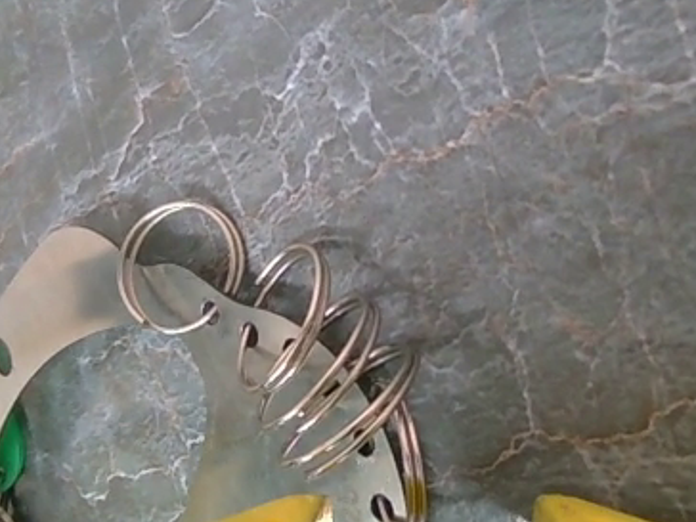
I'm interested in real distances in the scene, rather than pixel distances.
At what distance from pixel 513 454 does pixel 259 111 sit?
0.066m

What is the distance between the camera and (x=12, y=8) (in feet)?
0.590

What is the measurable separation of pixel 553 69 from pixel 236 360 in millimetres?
74

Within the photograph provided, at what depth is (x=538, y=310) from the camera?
9.0cm

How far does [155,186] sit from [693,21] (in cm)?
10.2

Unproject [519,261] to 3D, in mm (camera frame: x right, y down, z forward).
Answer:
(21, 0, 91)

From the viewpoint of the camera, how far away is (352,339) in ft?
0.363

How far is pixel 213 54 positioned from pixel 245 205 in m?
0.027

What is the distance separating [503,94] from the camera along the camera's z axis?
0.295 ft

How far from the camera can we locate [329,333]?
116 millimetres

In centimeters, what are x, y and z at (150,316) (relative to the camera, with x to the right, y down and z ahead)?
(-3.6, 1.0, 14.1)

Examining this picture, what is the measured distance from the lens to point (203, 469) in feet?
0.469

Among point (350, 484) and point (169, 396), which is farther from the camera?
point (169, 396)

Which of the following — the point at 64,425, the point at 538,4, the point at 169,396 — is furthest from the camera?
the point at 64,425

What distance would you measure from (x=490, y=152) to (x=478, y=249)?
0.013 metres

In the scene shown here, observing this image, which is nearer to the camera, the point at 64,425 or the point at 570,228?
the point at 570,228

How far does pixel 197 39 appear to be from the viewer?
0.132 metres

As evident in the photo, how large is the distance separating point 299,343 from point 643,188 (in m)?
0.059

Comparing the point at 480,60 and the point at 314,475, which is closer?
the point at 480,60

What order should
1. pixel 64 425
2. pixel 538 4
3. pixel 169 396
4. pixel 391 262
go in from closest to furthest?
pixel 538 4 → pixel 391 262 → pixel 169 396 → pixel 64 425

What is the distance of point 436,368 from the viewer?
10.2 cm

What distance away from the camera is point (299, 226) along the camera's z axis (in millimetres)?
119

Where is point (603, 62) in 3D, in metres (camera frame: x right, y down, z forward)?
(0.029, -0.022, 0.081)
